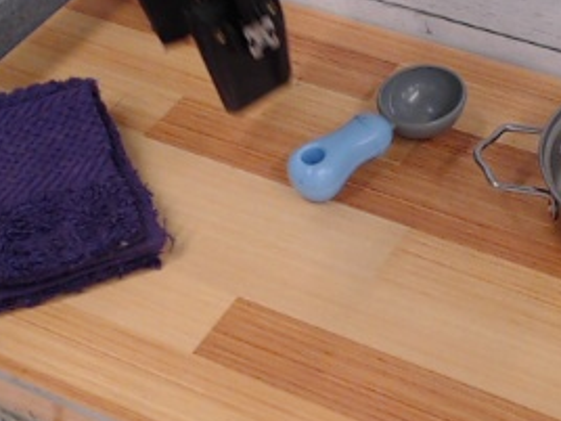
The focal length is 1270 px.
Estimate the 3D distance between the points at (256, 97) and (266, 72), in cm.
1.0
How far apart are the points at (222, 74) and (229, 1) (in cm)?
3.0
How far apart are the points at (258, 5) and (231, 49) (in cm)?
1.8
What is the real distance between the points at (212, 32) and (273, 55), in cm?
3.7
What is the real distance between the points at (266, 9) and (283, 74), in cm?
3.6
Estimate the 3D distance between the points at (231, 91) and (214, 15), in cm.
3.6
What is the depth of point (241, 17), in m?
0.416
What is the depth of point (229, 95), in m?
0.446
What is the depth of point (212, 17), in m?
0.415
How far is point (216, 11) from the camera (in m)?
0.416
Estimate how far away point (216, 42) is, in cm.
42.1
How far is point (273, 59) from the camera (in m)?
0.452
